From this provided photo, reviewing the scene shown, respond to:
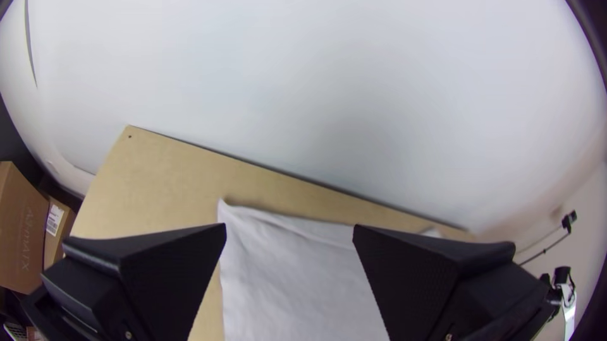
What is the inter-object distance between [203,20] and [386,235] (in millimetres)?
294

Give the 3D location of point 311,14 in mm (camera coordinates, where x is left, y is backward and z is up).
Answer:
(-26, -207, 187)

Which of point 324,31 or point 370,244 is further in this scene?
point 324,31

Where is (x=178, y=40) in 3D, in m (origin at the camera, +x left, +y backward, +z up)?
(0.151, -0.229, 0.181)

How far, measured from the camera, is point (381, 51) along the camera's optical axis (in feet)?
0.778

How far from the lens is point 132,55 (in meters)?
0.235

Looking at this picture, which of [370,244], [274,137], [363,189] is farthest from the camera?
[363,189]

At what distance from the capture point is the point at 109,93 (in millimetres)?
288

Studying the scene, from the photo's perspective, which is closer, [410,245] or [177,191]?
[410,245]

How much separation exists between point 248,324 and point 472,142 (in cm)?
54.3

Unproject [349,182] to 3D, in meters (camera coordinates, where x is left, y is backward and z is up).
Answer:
(-0.135, -0.484, -0.023)

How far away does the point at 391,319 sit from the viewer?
64mm

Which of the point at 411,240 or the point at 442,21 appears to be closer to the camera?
the point at 411,240

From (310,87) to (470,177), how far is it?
493 mm

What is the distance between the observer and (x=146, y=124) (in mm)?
355

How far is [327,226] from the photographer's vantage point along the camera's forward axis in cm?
41.0

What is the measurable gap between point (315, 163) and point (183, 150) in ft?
0.845

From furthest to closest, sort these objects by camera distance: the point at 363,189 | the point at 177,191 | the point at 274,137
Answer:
the point at 363,189 → the point at 274,137 → the point at 177,191

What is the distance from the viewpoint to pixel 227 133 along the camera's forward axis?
37.8 centimetres

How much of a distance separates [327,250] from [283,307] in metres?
0.136

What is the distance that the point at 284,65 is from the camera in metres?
0.270

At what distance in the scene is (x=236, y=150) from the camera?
1.355 feet

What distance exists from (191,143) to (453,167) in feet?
1.919
